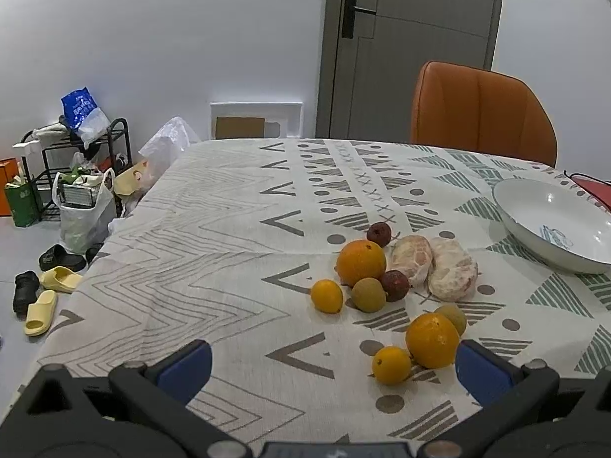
[request] Depth comparison between the dull green-brown round fruit near 454,317 and the small round yellow-orange citrus near 391,364: which is farther?
A. the dull green-brown round fruit
B. the small round yellow-orange citrus
[reply] A.
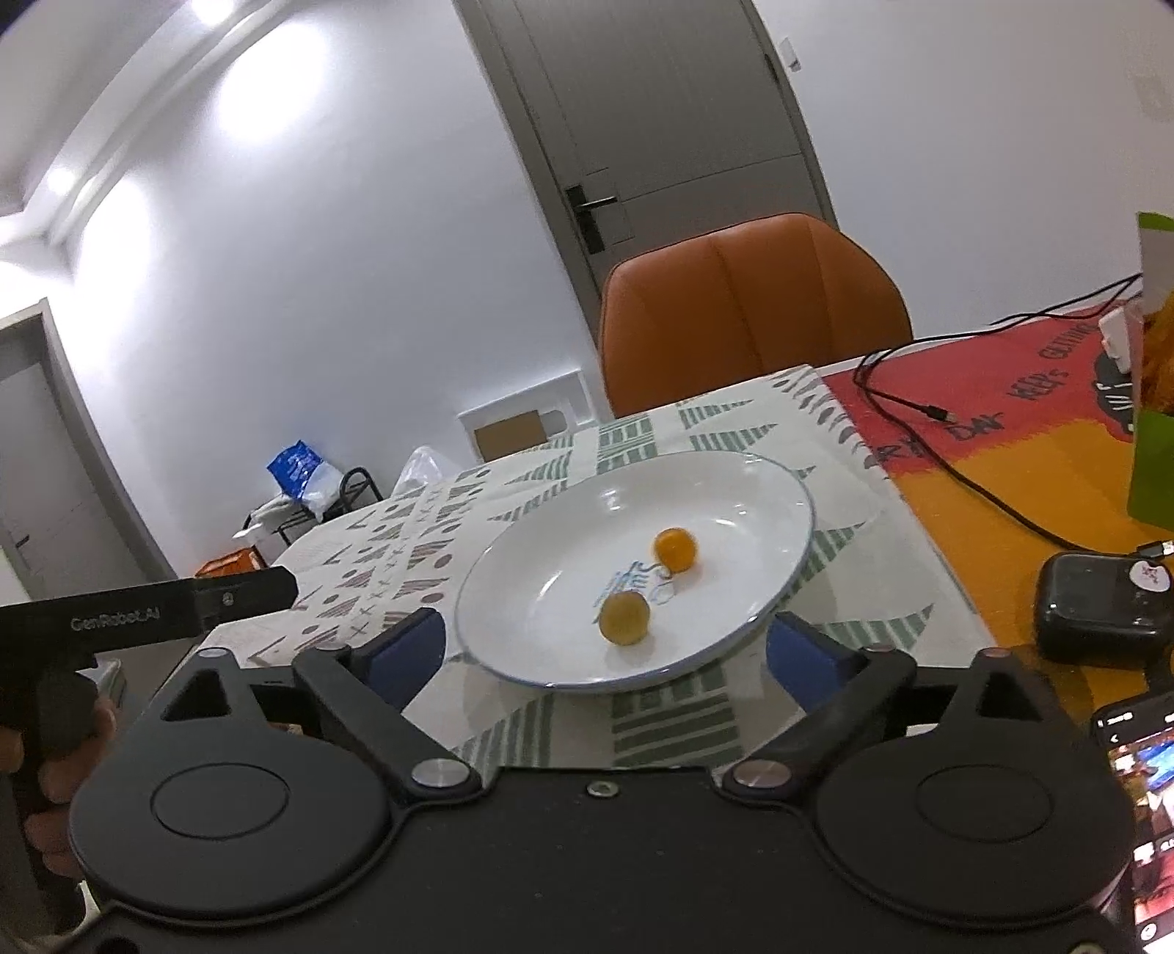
[request] Depth comparison between the small orange fruit near 676,549 and the duller yellow fruit near 624,618: which is farther?
A. the duller yellow fruit
B. the small orange fruit
[reply] B.
